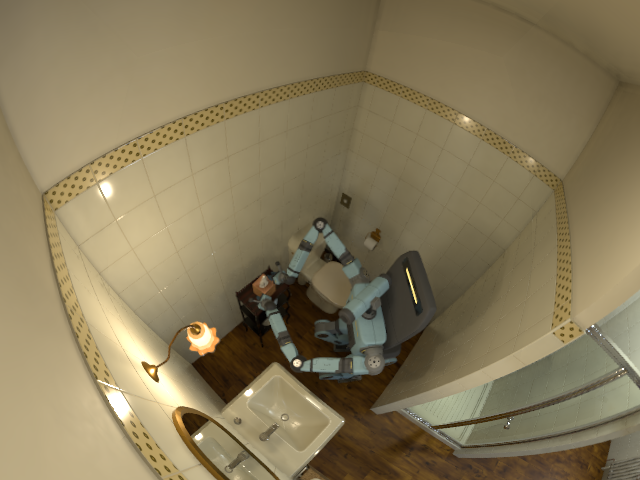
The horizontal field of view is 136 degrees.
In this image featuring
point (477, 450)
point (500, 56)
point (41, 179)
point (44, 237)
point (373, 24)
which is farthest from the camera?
point (477, 450)

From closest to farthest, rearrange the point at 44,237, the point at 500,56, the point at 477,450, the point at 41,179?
the point at 44,237 → the point at 41,179 → the point at 500,56 → the point at 477,450

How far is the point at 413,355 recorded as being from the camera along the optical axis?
225.2cm

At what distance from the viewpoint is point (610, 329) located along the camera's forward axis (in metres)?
0.99

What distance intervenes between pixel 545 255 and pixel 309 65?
1.49 metres

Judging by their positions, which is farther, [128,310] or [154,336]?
[154,336]

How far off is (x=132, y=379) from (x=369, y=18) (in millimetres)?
2045

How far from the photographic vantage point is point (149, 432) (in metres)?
0.35

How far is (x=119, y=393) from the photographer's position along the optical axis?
1.192 feet

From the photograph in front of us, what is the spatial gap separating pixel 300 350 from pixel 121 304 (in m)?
1.73

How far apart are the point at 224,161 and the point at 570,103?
73.31 inches

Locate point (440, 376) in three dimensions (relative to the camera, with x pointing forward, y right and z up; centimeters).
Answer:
(125.1, 66.0, -74.8)

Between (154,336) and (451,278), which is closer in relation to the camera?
(154,336)

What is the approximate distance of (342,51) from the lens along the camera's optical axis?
132.7 centimetres

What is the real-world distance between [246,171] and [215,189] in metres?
0.20

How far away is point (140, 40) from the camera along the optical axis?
558 mm

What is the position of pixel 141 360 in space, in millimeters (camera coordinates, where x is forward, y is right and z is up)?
(703, -595, -402)

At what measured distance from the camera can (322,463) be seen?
1.73 meters

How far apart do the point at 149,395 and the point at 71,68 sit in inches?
37.43

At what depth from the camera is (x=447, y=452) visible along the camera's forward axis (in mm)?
1808

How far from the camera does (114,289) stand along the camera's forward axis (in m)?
1.04

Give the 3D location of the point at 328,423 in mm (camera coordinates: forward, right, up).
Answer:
(1308, 49, -1054)

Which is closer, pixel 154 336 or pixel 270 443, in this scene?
pixel 270 443
